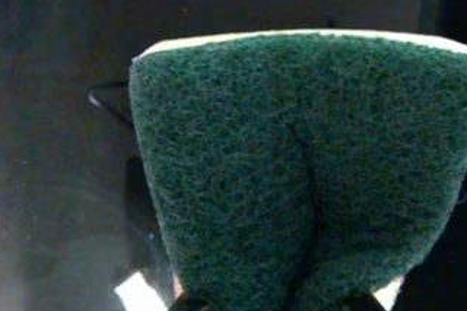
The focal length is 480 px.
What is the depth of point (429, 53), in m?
0.079
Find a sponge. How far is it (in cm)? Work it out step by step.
Position in the image: (308, 126)
Opposite edges: (156, 210), (450, 210)
Size in the image = 450 - 156 = 294 px
Actual size ≈ 5.4 cm
Distance = focal length · actual size / size in the image = 480 · 5.4 / 294 = 8.8 cm
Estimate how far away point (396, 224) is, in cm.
8.7
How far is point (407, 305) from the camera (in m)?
0.161
